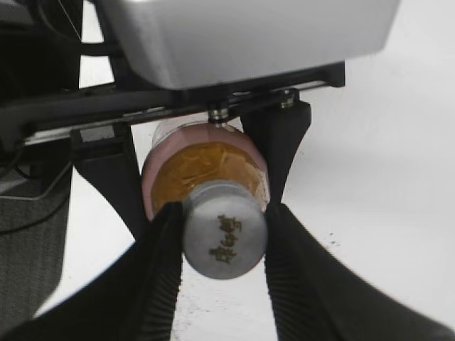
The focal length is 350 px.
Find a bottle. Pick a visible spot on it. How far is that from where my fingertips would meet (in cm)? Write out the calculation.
Where the fingertips would meet: at (225, 230), depth ~ 12.1 cm
Bottle: at (202, 165), depth ~ 14.3 cm
Ahead = object depth - fingertip depth = 14.3 - 12.1 = 2.2 cm
Right of the fingertips ~ -1.0 cm
Down from the fingertips ~ -2.2 cm
Distance = sqrt(ahead**2 + right**2 + down**2) = sqrt(2.2**2 + (-1.0)**2 + (-2.2)**2) = 3.3 cm
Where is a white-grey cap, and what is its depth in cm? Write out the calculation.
Pixel: (225, 232)
Edges: (225, 181), (225, 278)
Apparent size = 278 - 181 = 97 px
Physical size ~ 3.2 cm
Distance from the camera = focal length * physical size / apparent size = 350 * 3.2 / 97 = 11.5 cm
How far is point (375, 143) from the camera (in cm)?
35.0
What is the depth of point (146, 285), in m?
0.073
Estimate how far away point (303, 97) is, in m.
0.332
